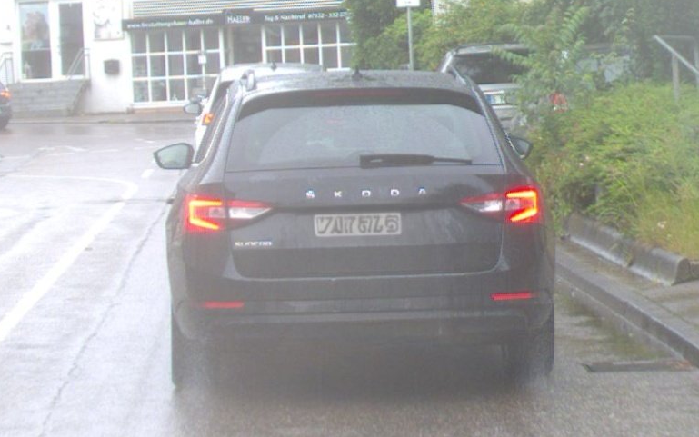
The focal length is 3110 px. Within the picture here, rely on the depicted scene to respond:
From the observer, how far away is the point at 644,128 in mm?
22941

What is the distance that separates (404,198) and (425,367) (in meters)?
0.74

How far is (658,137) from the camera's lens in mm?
22628

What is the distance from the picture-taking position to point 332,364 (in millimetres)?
13395

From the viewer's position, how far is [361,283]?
1327cm

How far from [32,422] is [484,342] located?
2208mm

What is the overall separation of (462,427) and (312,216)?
1118 millimetres

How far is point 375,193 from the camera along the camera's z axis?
13.2 meters

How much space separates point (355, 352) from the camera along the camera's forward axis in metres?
13.4

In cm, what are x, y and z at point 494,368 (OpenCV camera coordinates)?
(64, 66, 1387)

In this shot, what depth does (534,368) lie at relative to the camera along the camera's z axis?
1371 cm

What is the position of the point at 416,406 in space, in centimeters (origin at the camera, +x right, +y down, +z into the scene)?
(30, 84, 1396)

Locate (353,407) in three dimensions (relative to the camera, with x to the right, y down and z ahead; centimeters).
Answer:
(2, 84, 1407)

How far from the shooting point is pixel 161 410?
45.7ft

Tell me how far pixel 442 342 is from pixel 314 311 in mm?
563

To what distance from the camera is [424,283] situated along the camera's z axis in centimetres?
1322
